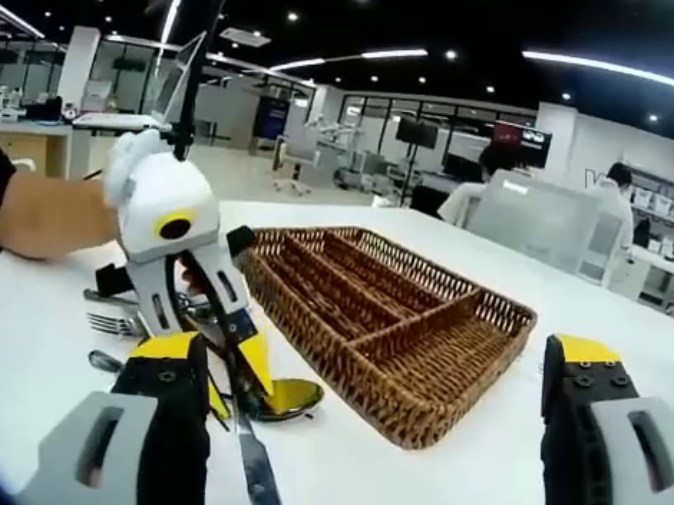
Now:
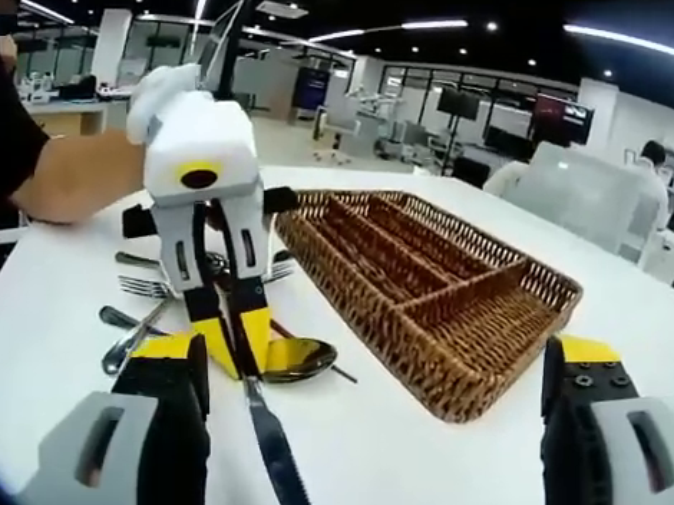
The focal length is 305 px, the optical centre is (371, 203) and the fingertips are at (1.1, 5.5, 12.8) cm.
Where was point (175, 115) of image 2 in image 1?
[146, 175]
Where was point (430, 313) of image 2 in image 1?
[384, 347]
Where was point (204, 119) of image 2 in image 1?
[172, 178]
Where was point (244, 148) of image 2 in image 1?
[208, 200]
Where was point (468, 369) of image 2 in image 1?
[418, 400]
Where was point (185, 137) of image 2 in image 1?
[157, 195]
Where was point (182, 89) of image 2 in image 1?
[150, 153]
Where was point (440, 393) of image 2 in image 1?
[396, 422]
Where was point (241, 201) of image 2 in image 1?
[208, 248]
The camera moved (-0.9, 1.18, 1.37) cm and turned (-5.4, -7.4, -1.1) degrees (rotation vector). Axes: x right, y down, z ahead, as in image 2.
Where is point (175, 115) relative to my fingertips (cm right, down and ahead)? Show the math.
Same point in image 1: (146, 175)
Lens distortion: too large to triangulate
Estimated depth ≈ 13.7 cm
Right of the camera ≈ -10.8 cm
Down from the camera ≈ -4.9 cm
Offset = (right, down, depth) - fingertips = (-10.8, -4.9, 13.7) - (1.1, 5.5, 12.8) = (-11.9, -10.4, 0.9) cm
Would the fingertips close on that exact spot? no
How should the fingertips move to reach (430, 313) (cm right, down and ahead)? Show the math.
Same point in image 1: (384, 347)
Lens distortion: too large to triangulate
Estimated depth ≈ 25.4 cm
Right of the camera ≈ 5.2 cm
Down from the camera ≈ 9.7 cm
Offset = (right, down, depth) - fingertips = (5.2, 9.7, 25.4) - (1.1, 5.5, 12.8) = (4.1, 4.2, 12.6) cm
Would the fingertips close on that exact spot? no
